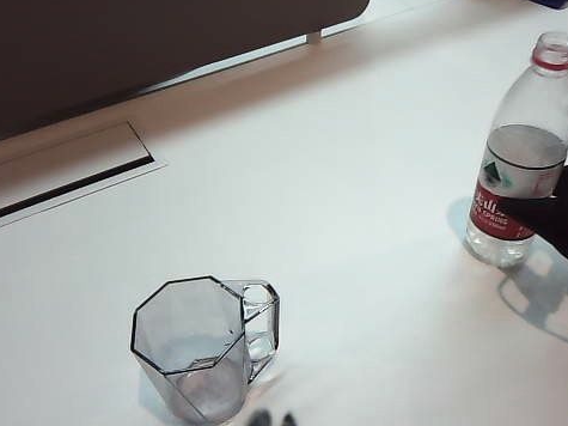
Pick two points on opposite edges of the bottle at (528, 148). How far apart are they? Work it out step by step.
Real size ≈ 6.4 cm
Opposite edges: (488, 136), (564, 159)
Apparent size = √((564 − 488)² + (159 − 136)²) = 79 px
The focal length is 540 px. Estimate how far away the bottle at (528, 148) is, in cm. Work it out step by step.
Depth = focal length × real size / apparent size = 540 × 6.4 / 79 = 43.7 cm
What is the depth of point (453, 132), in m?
0.71
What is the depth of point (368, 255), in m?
0.57
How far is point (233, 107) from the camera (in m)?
0.75
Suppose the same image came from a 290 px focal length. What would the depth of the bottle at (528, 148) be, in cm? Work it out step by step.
Depth = focal length × real size / apparent size = 290 × 6.4 / 79 = 23.5 cm
